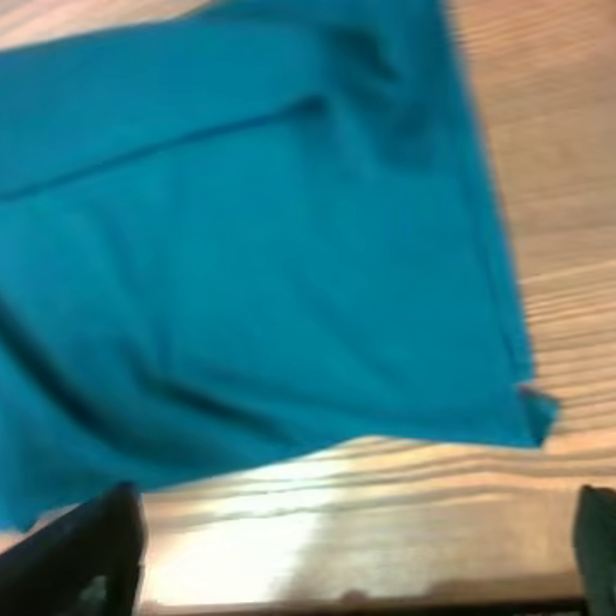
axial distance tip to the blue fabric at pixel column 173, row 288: 305 millimetres
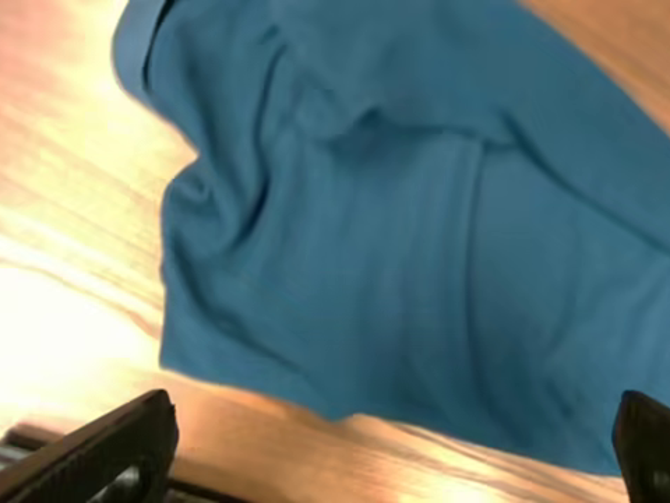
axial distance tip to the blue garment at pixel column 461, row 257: 293 millimetres
